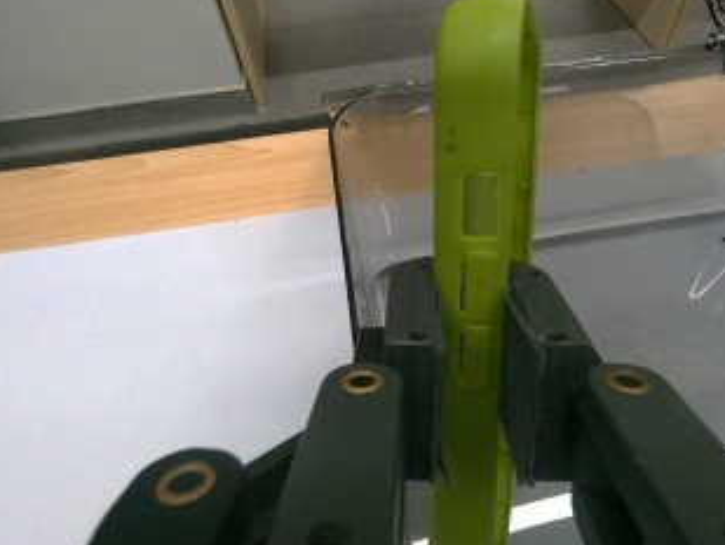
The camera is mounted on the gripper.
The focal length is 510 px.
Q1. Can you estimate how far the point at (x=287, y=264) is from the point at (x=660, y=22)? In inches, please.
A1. Straight line: 67.5 inches.

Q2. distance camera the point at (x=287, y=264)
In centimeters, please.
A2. Maybe 27.0 centimeters.

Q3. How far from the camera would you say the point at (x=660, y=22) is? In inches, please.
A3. I'd estimate 57.9 inches.

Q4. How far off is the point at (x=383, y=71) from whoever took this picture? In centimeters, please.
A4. About 148.3 centimeters from the camera.

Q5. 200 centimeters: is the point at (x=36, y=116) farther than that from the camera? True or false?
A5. false

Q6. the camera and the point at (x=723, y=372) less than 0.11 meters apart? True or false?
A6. false

